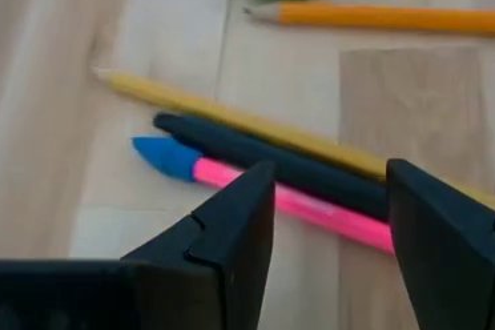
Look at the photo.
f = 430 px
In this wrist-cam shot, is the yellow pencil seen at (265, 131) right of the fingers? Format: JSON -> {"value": false}
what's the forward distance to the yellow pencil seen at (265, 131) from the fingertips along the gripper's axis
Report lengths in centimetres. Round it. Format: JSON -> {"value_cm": 3}
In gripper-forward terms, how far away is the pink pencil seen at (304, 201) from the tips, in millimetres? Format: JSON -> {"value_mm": 14}
